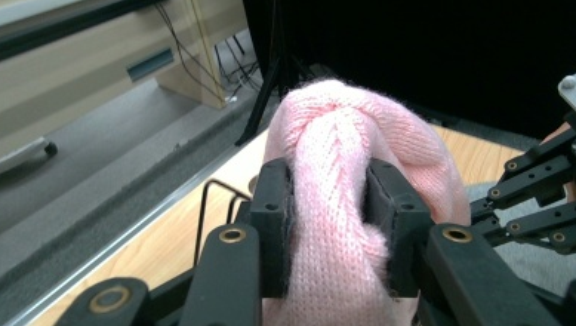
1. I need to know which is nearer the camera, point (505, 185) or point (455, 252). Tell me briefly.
Point (455, 252) is closer to the camera.
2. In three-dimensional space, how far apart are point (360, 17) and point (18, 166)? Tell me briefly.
~1.69 metres
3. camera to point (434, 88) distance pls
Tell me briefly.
1.28 metres from the camera.
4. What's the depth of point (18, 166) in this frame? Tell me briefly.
The camera is 1.52 metres from point (18, 166).
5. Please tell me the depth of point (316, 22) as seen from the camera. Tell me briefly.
It's roughly 1.41 metres from the lens.
